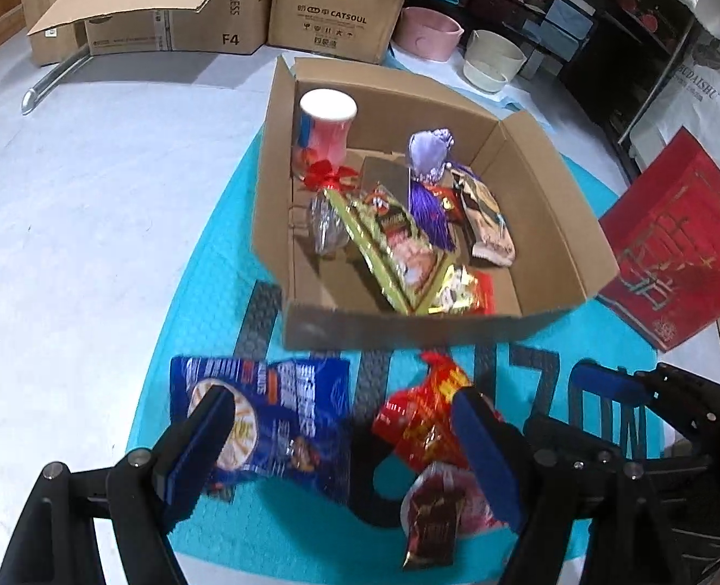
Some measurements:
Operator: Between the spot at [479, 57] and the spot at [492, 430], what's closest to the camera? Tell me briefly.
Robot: The nearer one is the spot at [492, 430].
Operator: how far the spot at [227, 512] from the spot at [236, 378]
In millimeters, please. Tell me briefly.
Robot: The distance is about 99 mm.
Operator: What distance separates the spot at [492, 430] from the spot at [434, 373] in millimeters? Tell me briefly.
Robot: It's about 149 mm.
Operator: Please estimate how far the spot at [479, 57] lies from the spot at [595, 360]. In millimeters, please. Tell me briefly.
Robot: Roughly 670 mm in a straight line.
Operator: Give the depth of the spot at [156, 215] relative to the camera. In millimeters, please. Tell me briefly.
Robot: 270 mm or so.
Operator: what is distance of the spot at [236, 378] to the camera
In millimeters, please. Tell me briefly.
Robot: It's roughly 192 mm from the lens.
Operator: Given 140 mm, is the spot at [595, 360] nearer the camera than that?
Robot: No
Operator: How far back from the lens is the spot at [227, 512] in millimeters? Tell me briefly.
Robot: 179 mm or so.
